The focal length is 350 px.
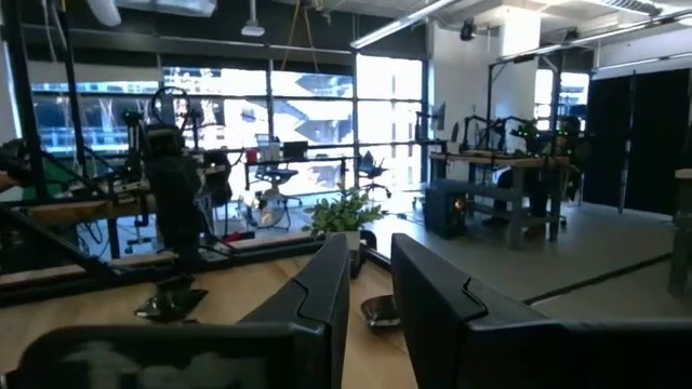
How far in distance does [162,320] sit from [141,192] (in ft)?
0.659

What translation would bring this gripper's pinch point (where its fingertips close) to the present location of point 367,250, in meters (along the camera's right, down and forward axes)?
(0.039, 0.114, 0.693)

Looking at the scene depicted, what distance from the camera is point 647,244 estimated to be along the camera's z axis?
11.030 ft

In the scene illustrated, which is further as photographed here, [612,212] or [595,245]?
[612,212]

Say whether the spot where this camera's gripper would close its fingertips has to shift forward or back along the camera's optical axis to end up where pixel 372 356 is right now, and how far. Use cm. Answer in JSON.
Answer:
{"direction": "forward", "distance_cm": 33.9}

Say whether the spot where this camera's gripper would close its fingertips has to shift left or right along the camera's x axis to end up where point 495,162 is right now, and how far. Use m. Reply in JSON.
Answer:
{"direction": "right", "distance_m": 1.412}

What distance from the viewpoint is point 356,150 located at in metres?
5.081

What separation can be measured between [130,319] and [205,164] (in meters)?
0.270

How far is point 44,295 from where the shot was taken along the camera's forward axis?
0.619 metres

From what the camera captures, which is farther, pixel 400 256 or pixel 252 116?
pixel 252 116

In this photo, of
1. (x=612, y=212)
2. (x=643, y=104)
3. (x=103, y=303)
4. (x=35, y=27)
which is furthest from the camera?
(x=612, y=212)

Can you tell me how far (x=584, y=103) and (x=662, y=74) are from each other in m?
0.787

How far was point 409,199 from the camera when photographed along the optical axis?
4.992 metres

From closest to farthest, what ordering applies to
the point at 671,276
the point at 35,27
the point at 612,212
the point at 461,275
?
1. the point at 461,275
2. the point at 671,276
3. the point at 35,27
4. the point at 612,212

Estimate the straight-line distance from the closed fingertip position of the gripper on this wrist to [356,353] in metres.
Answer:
0.394

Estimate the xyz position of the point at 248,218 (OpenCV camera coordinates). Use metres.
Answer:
(-1.145, 0.318, 4.165)

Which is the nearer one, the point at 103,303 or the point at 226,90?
the point at 103,303

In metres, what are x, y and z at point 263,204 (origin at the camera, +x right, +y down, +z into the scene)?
(-0.989, 0.156, 4.264)

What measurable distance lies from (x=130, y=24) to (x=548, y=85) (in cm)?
519.9

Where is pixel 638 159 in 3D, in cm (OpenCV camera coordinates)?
(348.1, -38.4, 413.3)

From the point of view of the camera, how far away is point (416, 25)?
16.637 feet

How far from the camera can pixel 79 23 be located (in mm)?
3733

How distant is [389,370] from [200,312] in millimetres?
319

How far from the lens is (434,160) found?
403.9 centimetres

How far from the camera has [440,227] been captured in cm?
381.6

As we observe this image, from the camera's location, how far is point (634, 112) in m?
4.138

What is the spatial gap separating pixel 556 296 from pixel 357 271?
2278 mm
